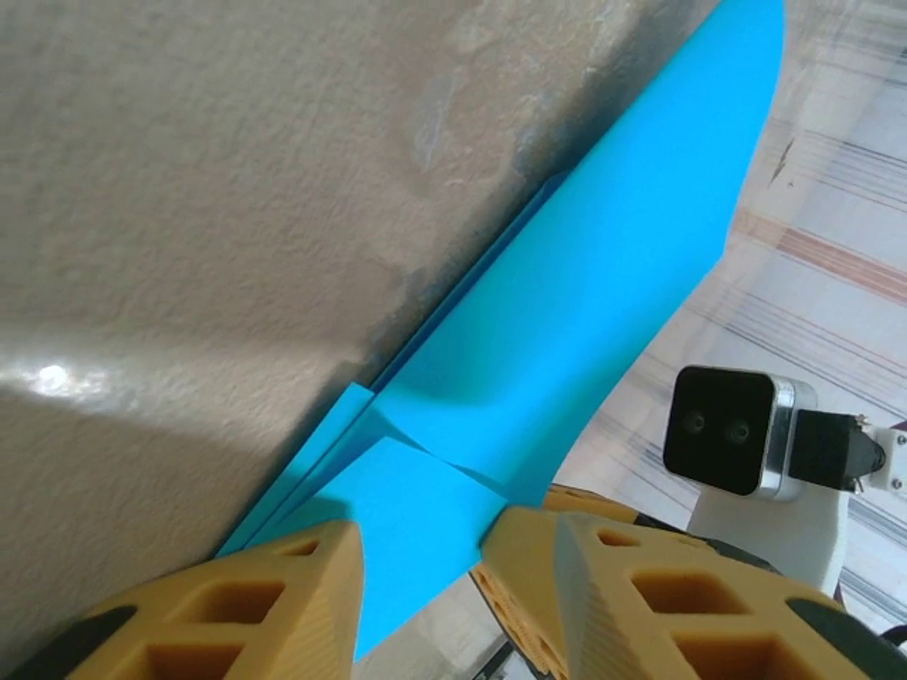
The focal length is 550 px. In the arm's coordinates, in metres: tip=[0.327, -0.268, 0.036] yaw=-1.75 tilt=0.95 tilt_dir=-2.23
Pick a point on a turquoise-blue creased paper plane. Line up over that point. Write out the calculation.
Turquoise-blue creased paper plane: at (492, 390)
Going straight down, the gripper lands at: (403, 499)
Offset right in the picture ≈ 0.025 m
Offset up in the picture ≈ 0.009 m
Picture right, in the arm's axes = (cos(yaw), sin(yaw)) = (cos(-1.75), sin(-1.75)) = (-0.178, -0.984)
Picture up, in the arm's axes = (-sin(yaw), cos(yaw)) = (0.984, -0.178)
Move = offset right × picture right + offset up × picture up = 0.025 × (-0.178, -0.984) + 0.009 × (0.984, -0.178) = (0.004, -0.026) m
Target = tip + move = (0.327, -0.268) + (0.004, -0.026) = (0.331, -0.294) m
Distance to move = √(0.004² + (-0.026)²) = 0.026 m
Lined up already (within 0.02 m)? 0.026 ≥ 0.02, so no
